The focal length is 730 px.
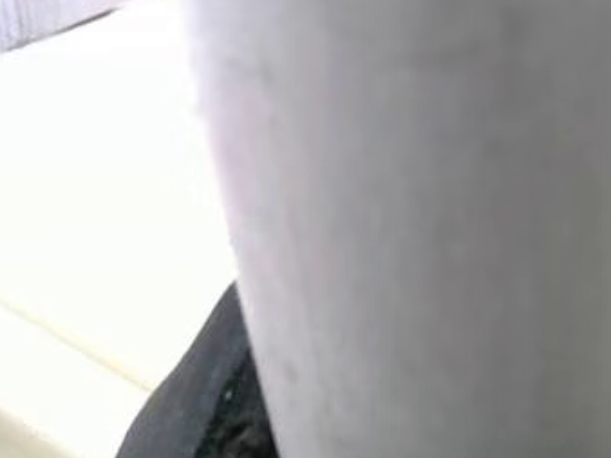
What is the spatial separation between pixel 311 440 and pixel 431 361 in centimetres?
1.3

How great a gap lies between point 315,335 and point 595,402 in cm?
2.0

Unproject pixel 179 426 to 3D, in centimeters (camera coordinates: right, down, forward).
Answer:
(-1.0, 1.7, 6.6)

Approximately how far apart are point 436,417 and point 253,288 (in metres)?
0.016

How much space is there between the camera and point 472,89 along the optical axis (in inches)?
1.80

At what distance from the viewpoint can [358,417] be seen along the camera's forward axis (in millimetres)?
55

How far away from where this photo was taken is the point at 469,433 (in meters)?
0.052

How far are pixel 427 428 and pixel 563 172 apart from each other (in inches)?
0.80

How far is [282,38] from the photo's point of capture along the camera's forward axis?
1.92 inches

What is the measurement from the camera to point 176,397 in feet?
0.229

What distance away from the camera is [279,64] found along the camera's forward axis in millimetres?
50

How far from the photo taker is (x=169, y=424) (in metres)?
0.067

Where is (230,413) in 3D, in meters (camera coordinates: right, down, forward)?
(-0.006, 0.016, 0.065)

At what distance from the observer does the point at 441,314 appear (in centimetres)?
5.1
